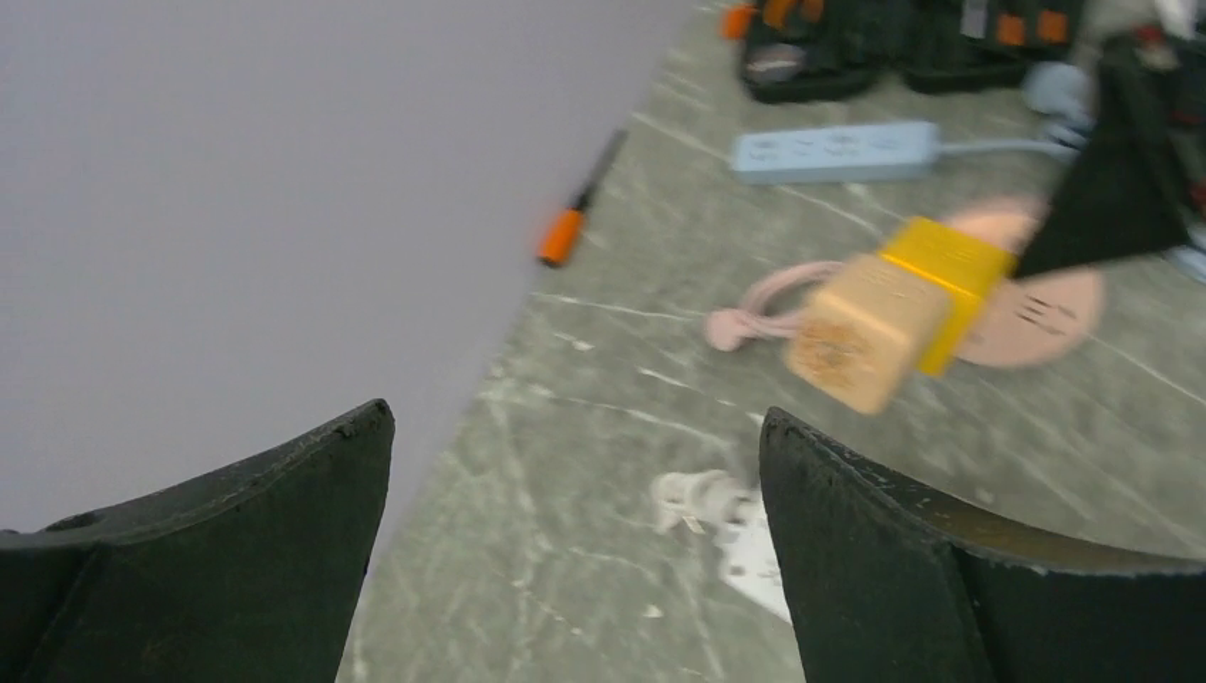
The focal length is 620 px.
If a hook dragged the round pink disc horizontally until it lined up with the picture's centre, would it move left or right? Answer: left
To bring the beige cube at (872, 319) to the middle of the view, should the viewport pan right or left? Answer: right
